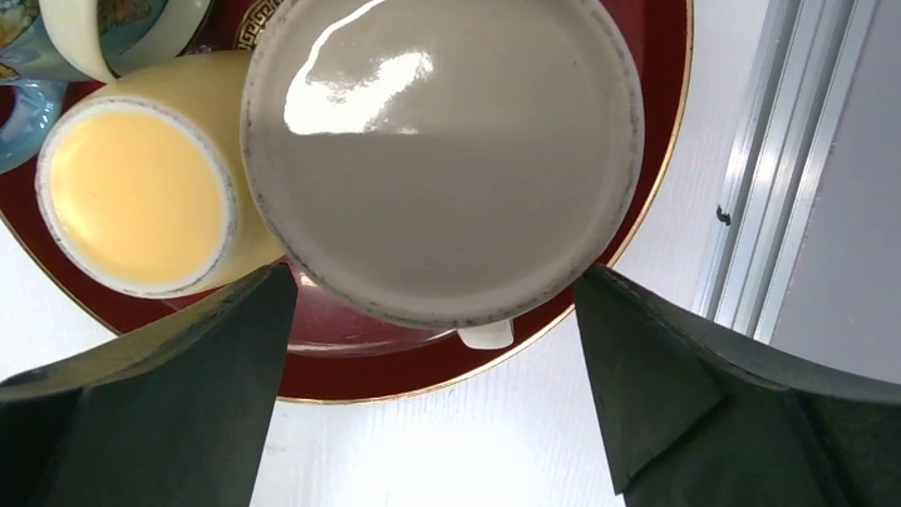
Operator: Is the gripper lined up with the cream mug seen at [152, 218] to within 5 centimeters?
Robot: no
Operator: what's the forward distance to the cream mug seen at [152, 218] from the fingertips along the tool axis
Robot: around 0.4 inches
